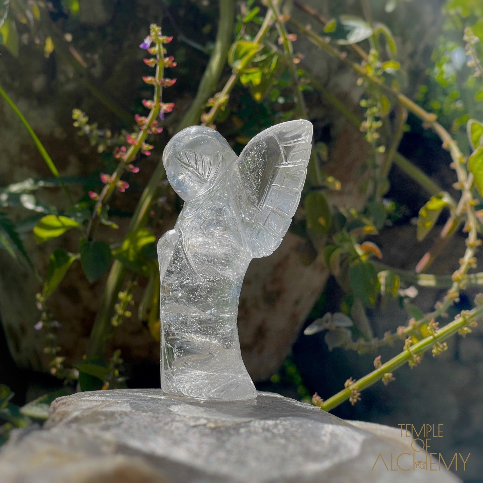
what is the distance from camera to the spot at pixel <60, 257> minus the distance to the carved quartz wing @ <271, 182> The gap is 0.046 metres.
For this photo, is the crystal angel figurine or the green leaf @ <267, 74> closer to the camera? The crystal angel figurine.
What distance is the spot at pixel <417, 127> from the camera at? The spot at pixel <417, 127> sits about 0.396 metres away.
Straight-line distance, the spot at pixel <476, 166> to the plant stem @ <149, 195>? Around 0.124 metres.
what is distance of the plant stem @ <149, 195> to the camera The depth is 0.279 metres.
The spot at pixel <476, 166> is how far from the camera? Maybe 0.249 metres.
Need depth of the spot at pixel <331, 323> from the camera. Roughly 0.269 metres.
